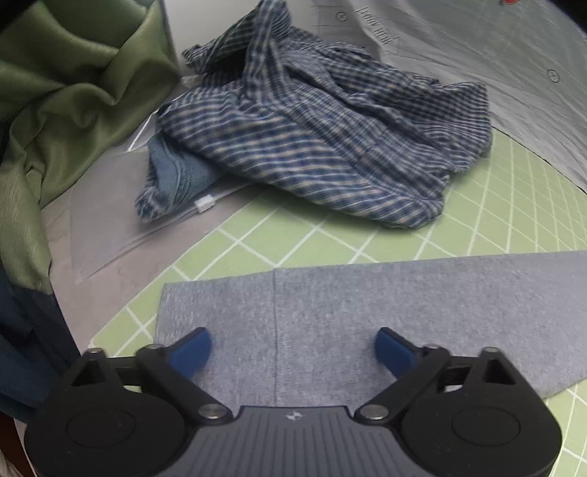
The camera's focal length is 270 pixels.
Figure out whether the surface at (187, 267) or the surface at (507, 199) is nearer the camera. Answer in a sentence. Measured from the camera, the closer of the surface at (507, 199) and the surface at (187, 267) is the surface at (187, 267).
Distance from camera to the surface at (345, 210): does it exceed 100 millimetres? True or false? true
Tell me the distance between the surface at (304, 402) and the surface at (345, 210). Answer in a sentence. A straight line from the surface at (304, 402) to the surface at (345, 210) would be 138 millimetres long.
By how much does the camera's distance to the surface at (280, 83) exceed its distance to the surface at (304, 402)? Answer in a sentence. Taking the surface at (304, 402) as the reference, the surface at (280, 83) is farther away by 86 millimetres.
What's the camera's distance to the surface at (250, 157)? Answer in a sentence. Seen from the camera, the surface at (250, 157) lies at a depth of 205 millimetres.
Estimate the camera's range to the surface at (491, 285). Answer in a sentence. The picture puts the surface at (491, 285) at a depth of 175 millimetres.
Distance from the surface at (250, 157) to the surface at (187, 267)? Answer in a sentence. The distance from the surface at (187, 267) to the surface at (250, 157) is 99 millimetres.
